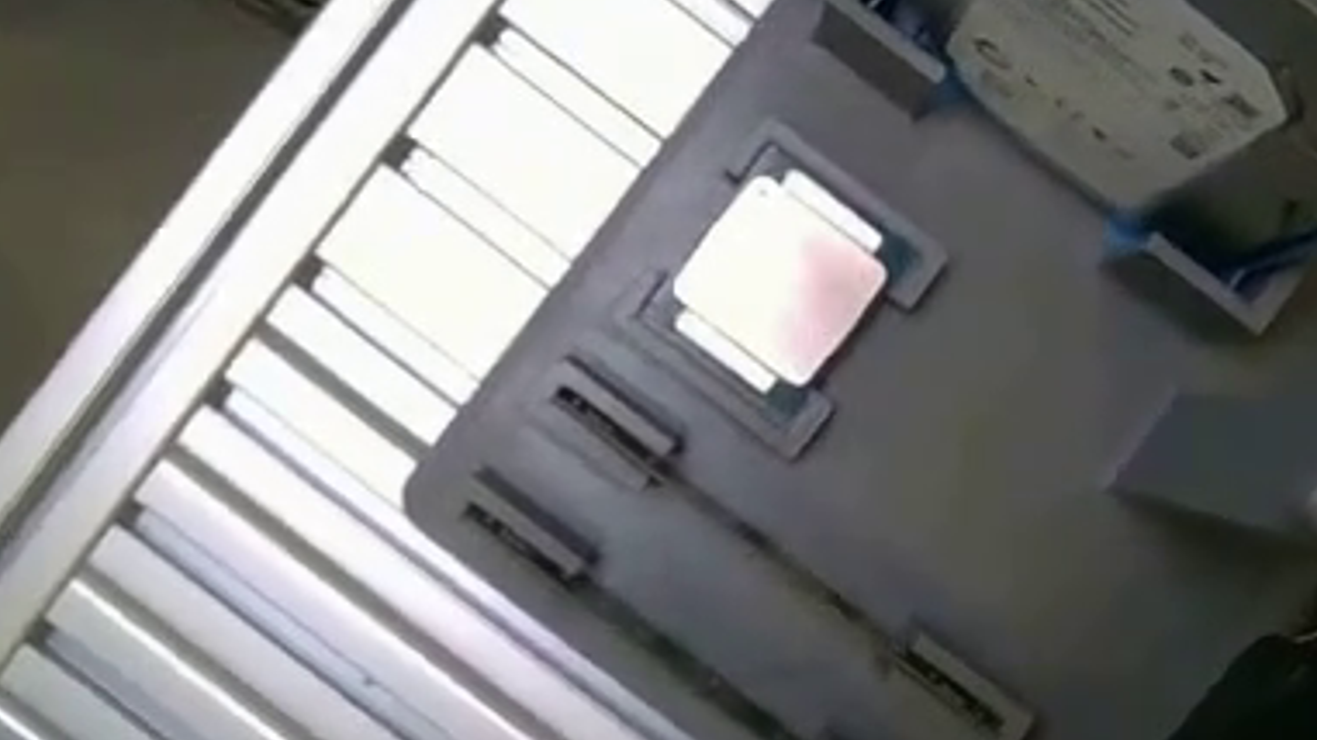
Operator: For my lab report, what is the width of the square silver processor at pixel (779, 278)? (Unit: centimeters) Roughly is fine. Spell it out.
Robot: Four centimetres
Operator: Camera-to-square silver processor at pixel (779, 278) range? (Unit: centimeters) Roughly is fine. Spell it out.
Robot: Thirty-four centimetres
